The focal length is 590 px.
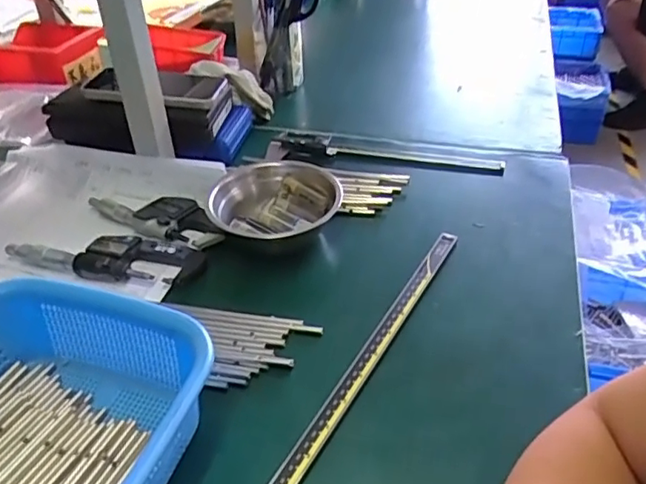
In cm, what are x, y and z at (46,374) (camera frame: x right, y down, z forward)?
(-21.1, 10.1, 45.6)

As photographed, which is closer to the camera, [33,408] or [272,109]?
[33,408]

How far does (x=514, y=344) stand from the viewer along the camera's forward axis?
47.2 cm

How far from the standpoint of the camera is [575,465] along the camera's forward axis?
0.31 metres

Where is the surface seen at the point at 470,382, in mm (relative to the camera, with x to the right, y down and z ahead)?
(112, 106, 444)

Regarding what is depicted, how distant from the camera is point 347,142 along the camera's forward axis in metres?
0.72

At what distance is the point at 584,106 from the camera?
1.84m

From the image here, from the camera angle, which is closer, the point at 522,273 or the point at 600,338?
the point at 522,273

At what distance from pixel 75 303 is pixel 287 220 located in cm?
21.0

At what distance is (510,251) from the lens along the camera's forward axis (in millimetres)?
567

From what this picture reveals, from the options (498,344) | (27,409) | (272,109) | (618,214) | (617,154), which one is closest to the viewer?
(27,409)

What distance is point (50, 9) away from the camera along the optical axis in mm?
820

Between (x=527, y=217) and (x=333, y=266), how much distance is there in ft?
0.68

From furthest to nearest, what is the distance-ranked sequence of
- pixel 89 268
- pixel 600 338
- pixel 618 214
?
pixel 618 214 > pixel 600 338 > pixel 89 268

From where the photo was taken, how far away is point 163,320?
408 millimetres

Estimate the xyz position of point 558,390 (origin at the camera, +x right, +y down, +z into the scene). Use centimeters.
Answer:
(17.6, 11.1, 43.5)

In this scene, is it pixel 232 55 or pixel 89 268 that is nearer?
pixel 89 268

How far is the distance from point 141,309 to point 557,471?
28.1 centimetres

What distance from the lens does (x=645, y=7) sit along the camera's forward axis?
1.92 metres

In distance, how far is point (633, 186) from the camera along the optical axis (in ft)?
5.37

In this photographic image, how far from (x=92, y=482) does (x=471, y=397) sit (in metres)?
0.26

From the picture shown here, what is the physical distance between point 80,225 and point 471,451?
43.5 centimetres

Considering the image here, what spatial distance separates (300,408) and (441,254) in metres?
0.20
